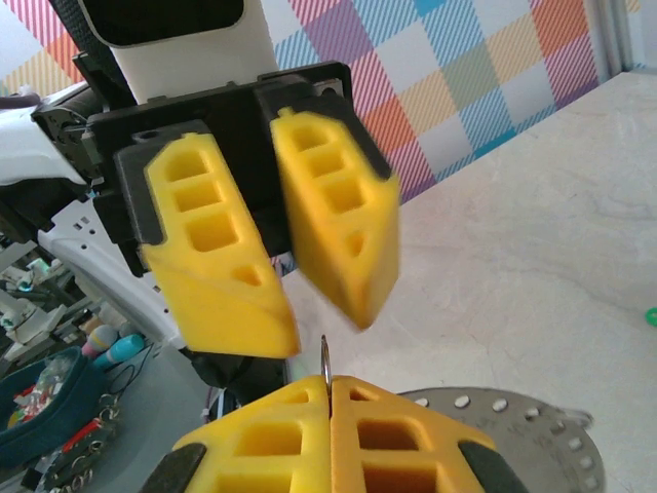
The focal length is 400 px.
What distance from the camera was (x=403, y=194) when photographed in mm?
797

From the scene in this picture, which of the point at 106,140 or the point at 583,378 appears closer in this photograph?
the point at 106,140

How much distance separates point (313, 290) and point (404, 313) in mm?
199

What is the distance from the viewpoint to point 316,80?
0.152 meters

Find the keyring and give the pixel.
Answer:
(325, 353)

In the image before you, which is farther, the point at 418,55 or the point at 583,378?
the point at 418,55

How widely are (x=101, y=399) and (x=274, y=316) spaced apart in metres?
0.829

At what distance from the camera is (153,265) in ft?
0.291

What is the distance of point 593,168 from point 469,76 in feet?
0.918

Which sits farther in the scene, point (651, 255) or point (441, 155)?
point (441, 155)

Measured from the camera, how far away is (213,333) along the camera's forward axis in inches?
3.66

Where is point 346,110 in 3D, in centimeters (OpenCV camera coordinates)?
(0.7, -4.3, 12.5)

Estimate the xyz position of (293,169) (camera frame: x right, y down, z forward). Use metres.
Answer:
(-0.008, -0.021, 0.111)

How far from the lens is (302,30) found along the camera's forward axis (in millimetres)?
636

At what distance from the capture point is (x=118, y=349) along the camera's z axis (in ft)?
2.719

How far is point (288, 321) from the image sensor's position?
8.3cm

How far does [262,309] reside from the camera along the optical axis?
0.270 feet

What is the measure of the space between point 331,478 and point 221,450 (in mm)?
18
